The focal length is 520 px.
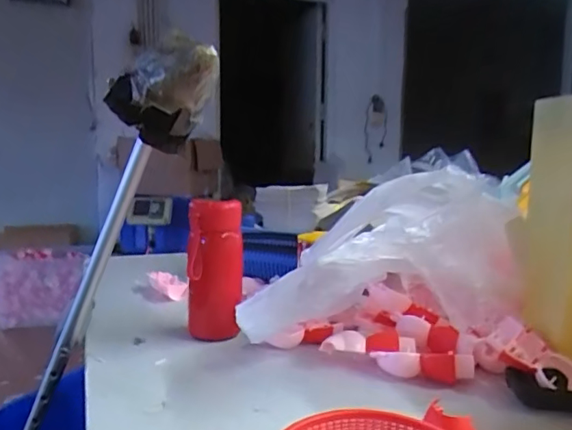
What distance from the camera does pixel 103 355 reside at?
0.62 m

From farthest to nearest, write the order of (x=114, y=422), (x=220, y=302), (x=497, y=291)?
(x=220, y=302)
(x=497, y=291)
(x=114, y=422)

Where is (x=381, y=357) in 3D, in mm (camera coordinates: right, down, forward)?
(103, 154, 562)

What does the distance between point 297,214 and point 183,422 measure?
52.8 cm

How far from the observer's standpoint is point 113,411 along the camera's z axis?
19.83 inches

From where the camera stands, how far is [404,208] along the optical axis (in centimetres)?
70.9

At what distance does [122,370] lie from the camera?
0.59 metres

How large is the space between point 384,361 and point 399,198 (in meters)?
0.22

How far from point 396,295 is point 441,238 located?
0.11 m

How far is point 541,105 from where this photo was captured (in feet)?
1.79

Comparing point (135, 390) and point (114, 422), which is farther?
point (135, 390)

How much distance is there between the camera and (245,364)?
601 mm

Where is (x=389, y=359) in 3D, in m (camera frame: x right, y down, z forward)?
(0.112, 0.155, 0.559)

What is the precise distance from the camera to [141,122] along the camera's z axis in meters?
0.54

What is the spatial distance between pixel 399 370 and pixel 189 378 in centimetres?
23.0

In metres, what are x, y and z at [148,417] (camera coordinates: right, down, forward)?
(-0.130, 0.191, 0.492)

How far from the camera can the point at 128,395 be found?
1.754 feet

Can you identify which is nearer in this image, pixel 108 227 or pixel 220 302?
pixel 108 227

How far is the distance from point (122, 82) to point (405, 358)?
41.1cm

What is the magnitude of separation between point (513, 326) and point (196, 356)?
358 mm

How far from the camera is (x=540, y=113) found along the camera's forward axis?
0.54m

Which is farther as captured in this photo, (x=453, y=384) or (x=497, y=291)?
(x=497, y=291)

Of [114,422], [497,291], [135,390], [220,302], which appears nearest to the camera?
[114,422]
